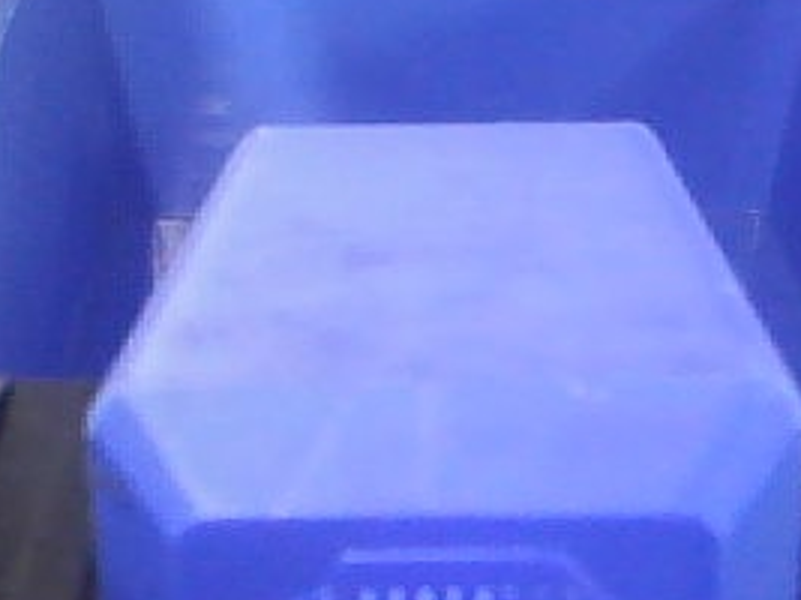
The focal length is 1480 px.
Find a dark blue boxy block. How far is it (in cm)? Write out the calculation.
Position in the image: (451, 415)
Endpoints: (100, 546), (799, 546)
Span in the image = 799 - 100 = 699 px
Physical span ≈ 4.0 cm
Distance = focal length × physical span / span in the image = 1480 × 4.0 / 699 = 8.5 cm
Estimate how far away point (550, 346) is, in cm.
8.9
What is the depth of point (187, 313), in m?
0.093
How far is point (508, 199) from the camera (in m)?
0.107
